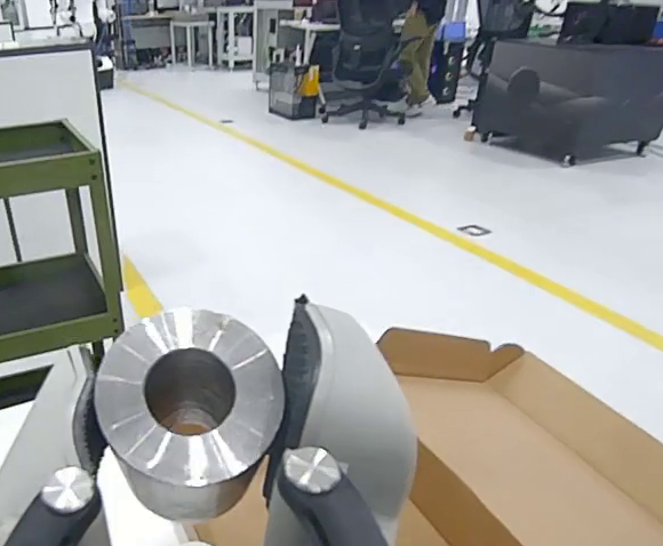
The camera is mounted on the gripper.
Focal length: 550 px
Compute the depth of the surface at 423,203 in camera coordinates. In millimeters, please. 2861 mm
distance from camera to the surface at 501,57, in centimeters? 368.0 cm
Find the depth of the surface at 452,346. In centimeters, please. 61.9 cm
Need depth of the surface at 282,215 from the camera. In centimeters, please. 269.0 cm
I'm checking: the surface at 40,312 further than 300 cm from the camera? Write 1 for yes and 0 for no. 0
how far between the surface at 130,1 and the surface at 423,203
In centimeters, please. 450.3 cm
